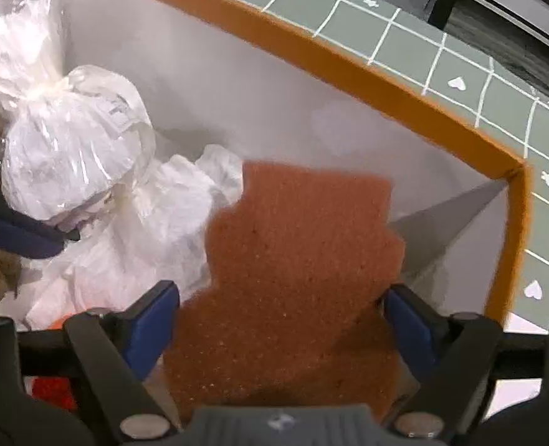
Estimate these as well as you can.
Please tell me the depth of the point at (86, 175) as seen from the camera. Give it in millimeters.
Close to 177 millimeters.
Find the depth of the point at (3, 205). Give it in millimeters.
Around 128 millimeters.
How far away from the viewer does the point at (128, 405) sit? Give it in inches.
About 2.5 inches from the camera.
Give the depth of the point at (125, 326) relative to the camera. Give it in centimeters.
It's about 10.2 centimeters away.
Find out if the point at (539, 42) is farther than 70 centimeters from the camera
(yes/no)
yes
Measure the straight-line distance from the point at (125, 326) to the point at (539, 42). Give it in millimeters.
2110 millimeters or so.
